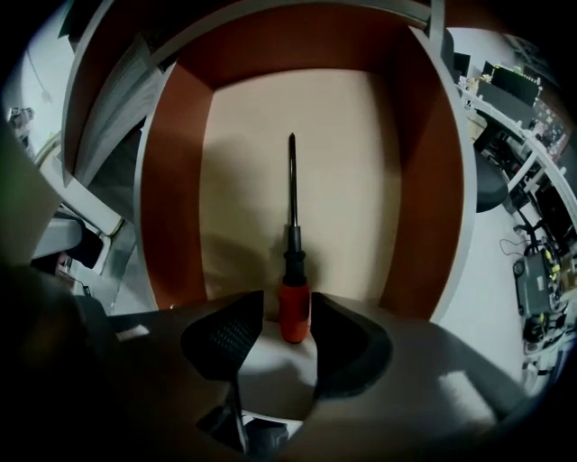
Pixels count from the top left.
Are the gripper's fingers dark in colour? Yes, the gripper's fingers are dark in colour.
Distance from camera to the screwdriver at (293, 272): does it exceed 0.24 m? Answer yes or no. no
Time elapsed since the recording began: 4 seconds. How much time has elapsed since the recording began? A total of 4 seconds has elapsed since the recording began.
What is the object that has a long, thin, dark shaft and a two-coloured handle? It is a screwdriver.
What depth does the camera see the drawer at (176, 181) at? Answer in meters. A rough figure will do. about 0.09 m
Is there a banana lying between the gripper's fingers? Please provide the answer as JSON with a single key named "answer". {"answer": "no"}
